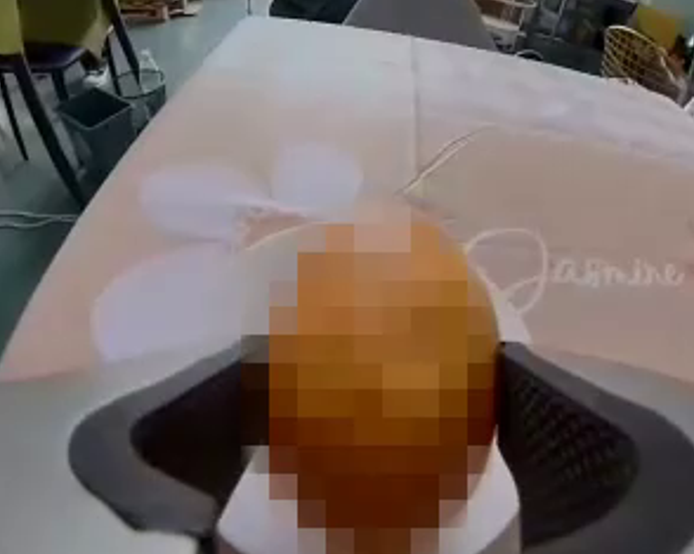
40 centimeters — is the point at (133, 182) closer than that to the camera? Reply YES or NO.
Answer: YES
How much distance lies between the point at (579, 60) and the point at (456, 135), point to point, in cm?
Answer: roughly 360.6 centimeters
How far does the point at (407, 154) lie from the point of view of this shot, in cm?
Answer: roughly 24.6 centimeters
